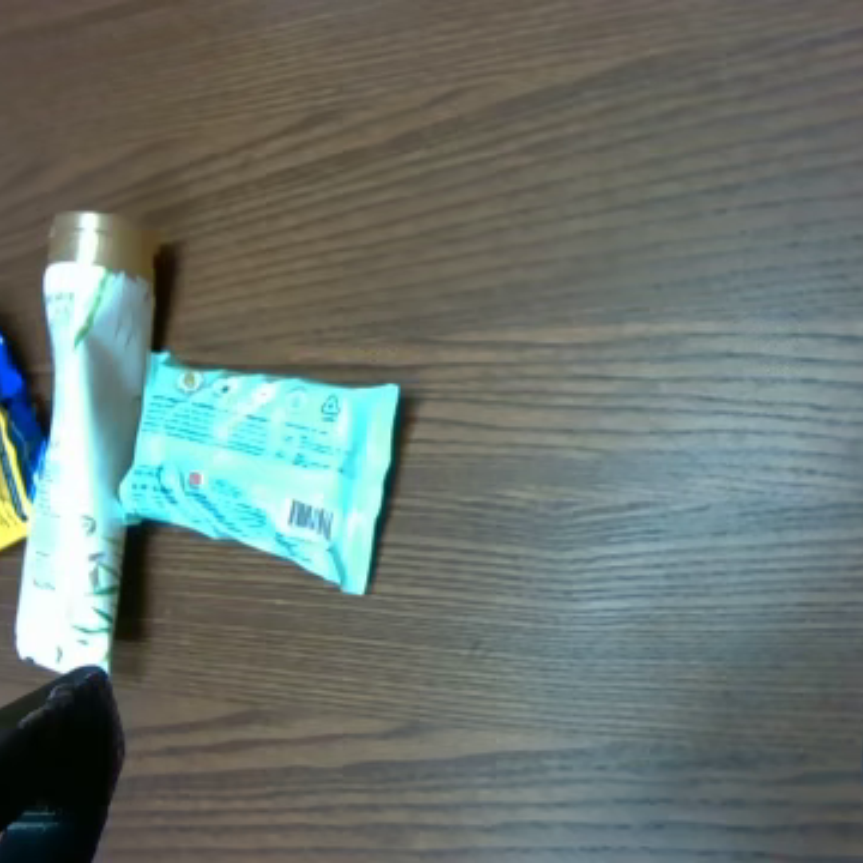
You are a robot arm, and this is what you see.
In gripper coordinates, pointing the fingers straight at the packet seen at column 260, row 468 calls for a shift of 9.9 centimeters to the left and 8.3 centimeters down.
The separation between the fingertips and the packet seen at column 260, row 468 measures 25.8 centimeters.
